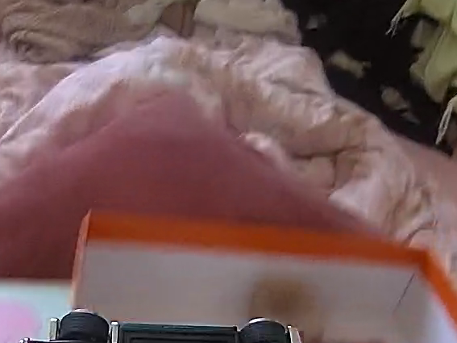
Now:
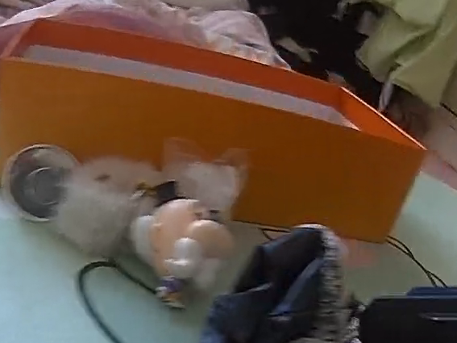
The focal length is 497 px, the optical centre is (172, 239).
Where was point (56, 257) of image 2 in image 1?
out of view
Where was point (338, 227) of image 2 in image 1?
out of view
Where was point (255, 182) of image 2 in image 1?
out of view
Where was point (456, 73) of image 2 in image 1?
out of view
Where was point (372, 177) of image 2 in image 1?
out of view
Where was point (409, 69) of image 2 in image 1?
out of view
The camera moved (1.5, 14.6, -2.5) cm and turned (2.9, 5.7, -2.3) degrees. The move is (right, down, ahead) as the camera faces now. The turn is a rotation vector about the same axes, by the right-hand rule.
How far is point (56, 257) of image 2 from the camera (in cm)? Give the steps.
Same point in image 1: out of view, so can't triangulate
Estimated depth: about 20.3 cm
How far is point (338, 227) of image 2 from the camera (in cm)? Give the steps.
Same point in image 1: out of view, so can't triangulate
Estimated depth: about 28.2 cm
